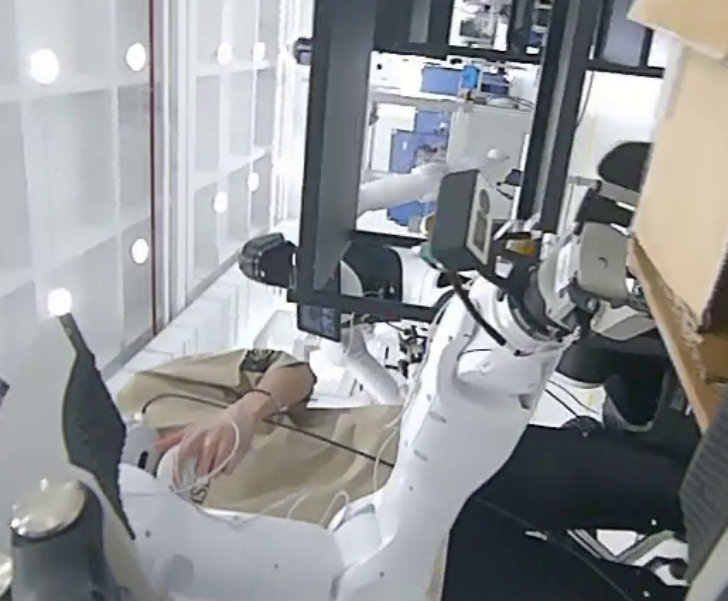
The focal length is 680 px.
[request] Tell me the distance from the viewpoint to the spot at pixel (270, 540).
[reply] Its depth is about 717 mm.
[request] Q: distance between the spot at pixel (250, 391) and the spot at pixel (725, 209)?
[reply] 911 mm
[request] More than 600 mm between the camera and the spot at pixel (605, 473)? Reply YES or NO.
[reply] YES
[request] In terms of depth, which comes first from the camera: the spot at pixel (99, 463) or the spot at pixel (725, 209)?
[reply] Going with the spot at pixel (99, 463).
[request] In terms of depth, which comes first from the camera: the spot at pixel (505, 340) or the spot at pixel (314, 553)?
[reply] It looks like the spot at pixel (505, 340) is nearer.
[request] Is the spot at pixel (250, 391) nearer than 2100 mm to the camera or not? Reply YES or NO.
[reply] YES
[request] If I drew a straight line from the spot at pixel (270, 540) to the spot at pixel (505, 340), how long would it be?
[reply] Looks like 328 mm.
